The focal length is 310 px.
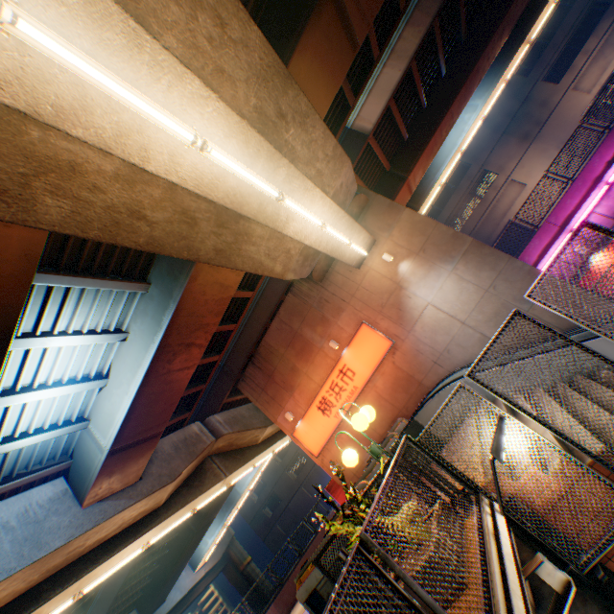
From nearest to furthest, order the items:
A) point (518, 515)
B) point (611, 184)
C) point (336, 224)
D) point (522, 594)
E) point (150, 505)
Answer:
point (522, 594) → point (518, 515) → point (336, 224) → point (150, 505) → point (611, 184)

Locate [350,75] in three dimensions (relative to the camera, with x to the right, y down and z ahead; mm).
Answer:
(1616, -8579, 11367)

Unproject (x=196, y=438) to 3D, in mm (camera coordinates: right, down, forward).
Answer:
(-5501, 6549, 15242)

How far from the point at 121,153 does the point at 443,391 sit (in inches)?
347

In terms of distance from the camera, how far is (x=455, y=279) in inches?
488

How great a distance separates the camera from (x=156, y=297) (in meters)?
8.92

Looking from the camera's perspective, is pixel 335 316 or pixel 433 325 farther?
pixel 335 316

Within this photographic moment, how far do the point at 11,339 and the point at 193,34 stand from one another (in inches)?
242

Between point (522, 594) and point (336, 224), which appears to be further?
point (336, 224)

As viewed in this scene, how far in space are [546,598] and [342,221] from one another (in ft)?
30.6

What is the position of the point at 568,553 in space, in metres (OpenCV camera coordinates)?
(3.47, 3.27, 4.08)

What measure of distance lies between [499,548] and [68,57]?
7267 millimetres

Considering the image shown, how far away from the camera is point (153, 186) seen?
5.36 meters

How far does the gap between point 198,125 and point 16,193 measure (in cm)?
260

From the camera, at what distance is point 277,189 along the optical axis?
22.6 feet

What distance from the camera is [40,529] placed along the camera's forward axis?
363 inches

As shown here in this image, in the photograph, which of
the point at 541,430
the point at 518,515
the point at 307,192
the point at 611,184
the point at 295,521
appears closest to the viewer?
the point at 518,515

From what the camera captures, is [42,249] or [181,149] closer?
[181,149]

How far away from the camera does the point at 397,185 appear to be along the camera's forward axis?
1695cm

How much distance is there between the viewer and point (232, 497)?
92.3 ft

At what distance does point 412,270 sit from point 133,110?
1142 cm

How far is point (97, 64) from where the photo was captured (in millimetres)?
3463

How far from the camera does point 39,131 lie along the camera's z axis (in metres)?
3.88
